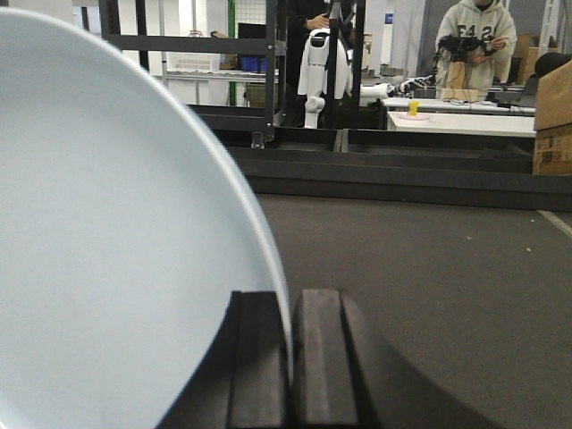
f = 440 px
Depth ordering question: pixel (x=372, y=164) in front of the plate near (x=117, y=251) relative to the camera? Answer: no
